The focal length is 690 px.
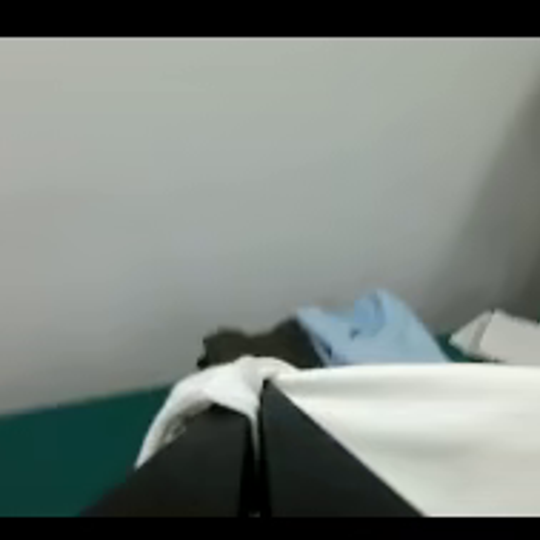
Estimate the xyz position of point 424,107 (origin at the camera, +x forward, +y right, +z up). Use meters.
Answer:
(1.145, 0.255, 0.270)

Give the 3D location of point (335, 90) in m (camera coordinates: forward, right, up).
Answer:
(1.071, 0.102, 0.279)

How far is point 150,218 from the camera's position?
1.057m

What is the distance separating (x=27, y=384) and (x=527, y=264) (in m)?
0.993

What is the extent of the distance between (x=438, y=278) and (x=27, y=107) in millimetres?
815

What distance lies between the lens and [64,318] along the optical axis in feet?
3.552

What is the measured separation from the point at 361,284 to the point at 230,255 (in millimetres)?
276

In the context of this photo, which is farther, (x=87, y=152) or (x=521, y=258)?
(x=521, y=258)

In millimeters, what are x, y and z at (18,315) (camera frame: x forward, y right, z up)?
(1052, -387, -70)

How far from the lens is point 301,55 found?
3.363 feet

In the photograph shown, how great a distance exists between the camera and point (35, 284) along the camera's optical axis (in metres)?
1.038

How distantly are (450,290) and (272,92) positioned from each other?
1.889 feet

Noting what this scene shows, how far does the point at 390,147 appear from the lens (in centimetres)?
115.6

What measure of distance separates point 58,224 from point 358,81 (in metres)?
0.507

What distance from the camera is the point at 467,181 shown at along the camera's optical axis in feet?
4.108

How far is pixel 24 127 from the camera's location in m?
0.930

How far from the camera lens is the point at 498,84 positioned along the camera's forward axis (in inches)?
46.44

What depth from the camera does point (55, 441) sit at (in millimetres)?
1014

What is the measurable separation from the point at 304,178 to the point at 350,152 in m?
0.087
